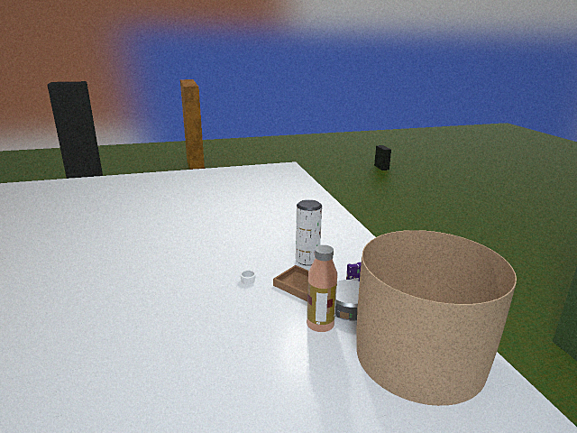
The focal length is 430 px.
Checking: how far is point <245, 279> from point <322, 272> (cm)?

21.6

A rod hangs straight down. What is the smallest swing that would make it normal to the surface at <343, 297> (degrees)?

1

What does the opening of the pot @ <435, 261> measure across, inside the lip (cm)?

20.2

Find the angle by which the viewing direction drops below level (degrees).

24

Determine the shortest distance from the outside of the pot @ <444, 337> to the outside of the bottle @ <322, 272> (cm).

4.3

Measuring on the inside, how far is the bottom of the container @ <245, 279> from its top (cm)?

1.2

